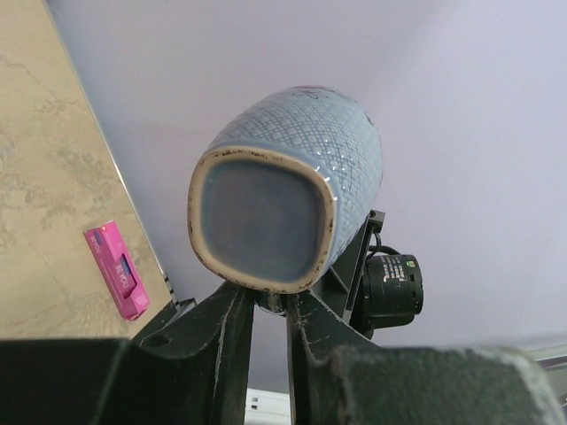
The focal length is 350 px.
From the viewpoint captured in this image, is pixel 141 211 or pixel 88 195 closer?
pixel 88 195

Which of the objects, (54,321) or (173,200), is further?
(173,200)

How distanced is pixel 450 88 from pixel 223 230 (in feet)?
2.056

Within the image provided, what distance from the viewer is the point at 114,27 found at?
669 millimetres

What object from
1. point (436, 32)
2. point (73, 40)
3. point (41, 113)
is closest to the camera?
point (41, 113)

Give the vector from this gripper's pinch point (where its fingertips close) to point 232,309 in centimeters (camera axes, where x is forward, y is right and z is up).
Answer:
(-5.4, -0.7, -0.1)

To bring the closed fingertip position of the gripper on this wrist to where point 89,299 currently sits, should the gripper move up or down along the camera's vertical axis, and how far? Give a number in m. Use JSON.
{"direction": "down", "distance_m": 0.106}

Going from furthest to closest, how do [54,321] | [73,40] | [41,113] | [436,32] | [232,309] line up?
[73,40] > [436,32] > [41,113] > [54,321] > [232,309]

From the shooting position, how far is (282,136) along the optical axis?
9.7 cm

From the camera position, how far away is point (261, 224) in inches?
3.92

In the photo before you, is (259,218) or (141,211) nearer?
(259,218)

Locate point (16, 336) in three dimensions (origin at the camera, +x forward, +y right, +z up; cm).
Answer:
(41.5, -33.2, -14.8)

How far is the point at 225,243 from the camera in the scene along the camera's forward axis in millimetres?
103

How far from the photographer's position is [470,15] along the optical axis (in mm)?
570

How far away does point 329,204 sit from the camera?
0.092 metres

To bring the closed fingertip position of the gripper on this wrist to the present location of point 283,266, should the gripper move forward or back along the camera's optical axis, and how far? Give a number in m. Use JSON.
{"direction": "back", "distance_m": 0.045}

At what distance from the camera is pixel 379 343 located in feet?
2.428

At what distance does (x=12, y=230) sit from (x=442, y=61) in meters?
0.706

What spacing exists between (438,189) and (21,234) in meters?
0.671

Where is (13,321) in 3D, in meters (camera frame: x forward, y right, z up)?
(0.417, -0.337, -0.130)

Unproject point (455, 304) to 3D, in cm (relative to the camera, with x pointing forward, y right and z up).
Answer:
(69.4, 33.7, -18.0)

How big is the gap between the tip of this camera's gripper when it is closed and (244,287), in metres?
0.039

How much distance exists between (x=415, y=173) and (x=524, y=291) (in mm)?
321

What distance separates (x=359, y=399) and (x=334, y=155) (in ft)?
0.250

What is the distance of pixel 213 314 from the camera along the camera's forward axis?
0.090 metres

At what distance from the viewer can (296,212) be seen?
9.8 centimetres

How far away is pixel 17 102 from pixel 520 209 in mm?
858
